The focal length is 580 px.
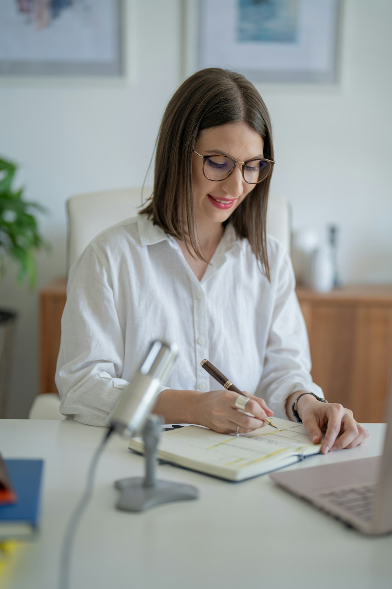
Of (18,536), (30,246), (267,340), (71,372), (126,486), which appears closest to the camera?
(18,536)

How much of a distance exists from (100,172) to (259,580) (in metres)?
2.24

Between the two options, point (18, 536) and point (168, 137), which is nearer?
point (18, 536)

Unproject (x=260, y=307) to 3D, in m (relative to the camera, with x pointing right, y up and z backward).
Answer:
(0.17, -0.03, -1.49)

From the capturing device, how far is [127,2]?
8.13ft

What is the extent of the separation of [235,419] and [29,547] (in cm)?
42

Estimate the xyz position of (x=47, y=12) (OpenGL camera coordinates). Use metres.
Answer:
(-0.63, 1.20, -2.48)

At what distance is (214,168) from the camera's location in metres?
1.30

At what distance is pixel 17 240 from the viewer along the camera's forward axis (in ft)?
7.97

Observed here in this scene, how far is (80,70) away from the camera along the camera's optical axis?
2.53 metres

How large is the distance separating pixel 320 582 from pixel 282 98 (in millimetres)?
2332

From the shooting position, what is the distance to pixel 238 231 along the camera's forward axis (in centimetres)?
150

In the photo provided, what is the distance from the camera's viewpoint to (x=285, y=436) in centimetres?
101

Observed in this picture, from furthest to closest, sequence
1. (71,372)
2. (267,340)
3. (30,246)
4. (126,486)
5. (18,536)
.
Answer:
(30,246) > (267,340) > (71,372) > (126,486) > (18,536)

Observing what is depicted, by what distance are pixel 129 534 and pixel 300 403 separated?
1.92 feet

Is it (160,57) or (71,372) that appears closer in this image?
(71,372)

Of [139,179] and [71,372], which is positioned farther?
[139,179]

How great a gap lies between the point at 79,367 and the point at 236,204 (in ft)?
1.79

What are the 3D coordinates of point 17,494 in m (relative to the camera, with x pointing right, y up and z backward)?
(-0.20, -0.23, -0.67)

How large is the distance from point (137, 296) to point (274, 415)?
42cm

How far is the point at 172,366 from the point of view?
1.33 m

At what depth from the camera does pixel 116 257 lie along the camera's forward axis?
1.33 metres

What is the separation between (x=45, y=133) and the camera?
8.43ft
